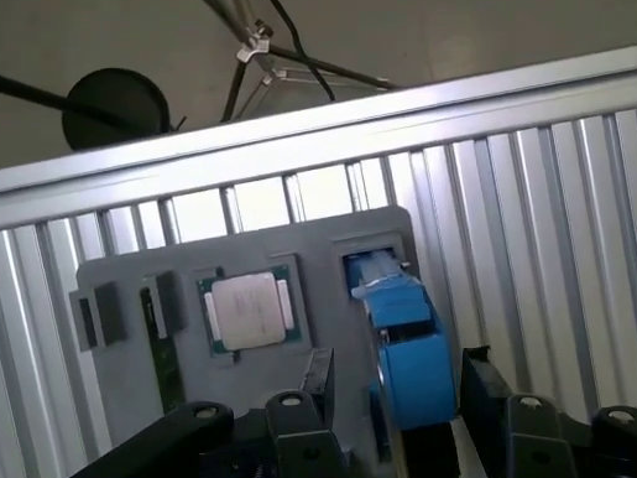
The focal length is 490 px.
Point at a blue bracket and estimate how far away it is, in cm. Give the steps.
Location: (413, 351)
Edge pixels: (377, 345), (441, 325)
Size in the image = sqrt((441 - 377)^2 + (345 - 325)^2) = 67 px
Physical size: about 2.1 cm
Distance = focal length * physical size / size in the image = 490 * 2.1 / 67 = 15.4 cm
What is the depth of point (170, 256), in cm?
29.9
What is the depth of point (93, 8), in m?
1.122
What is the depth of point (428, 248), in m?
0.307
